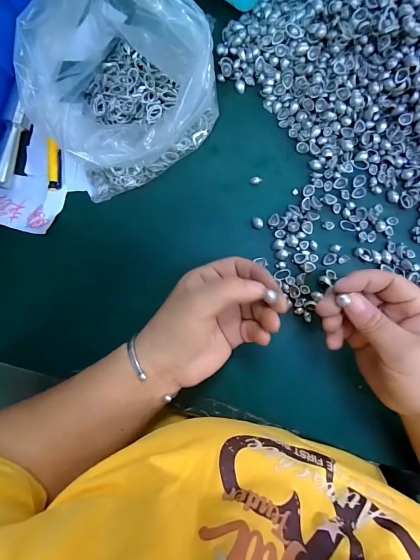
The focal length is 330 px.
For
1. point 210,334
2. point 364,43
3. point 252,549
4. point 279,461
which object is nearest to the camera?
point 252,549

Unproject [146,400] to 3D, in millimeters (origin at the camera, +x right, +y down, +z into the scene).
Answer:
(-47, 88, 253)

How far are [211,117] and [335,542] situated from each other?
32.4 cm

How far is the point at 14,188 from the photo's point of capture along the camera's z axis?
0.32 meters

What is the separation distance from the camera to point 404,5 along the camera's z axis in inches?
10.13

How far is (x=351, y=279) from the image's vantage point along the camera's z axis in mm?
234

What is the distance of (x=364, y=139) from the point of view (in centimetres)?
29.5

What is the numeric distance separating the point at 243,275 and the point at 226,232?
7.6cm

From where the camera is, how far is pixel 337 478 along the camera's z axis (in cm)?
21.5

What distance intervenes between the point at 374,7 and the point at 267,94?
0.353 ft

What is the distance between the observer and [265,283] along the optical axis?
0.25m

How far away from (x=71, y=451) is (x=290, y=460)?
0.497ft

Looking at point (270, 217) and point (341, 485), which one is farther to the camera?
point (270, 217)

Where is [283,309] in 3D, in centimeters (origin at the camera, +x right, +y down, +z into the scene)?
(5.4, 2.1, 24.5)

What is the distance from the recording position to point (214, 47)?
12.10 inches

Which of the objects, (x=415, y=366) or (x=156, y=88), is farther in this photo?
(x=156, y=88)

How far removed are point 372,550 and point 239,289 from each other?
0.16 m

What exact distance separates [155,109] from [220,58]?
0.284ft

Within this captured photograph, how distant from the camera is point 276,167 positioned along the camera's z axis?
31.0cm

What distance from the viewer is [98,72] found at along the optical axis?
297 millimetres

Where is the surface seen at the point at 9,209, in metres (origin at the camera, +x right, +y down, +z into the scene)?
(-0.193, -0.069, 0.320)

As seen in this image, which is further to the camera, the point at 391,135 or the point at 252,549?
the point at 391,135

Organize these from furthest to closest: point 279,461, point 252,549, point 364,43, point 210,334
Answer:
1. point 364,43
2. point 210,334
3. point 279,461
4. point 252,549
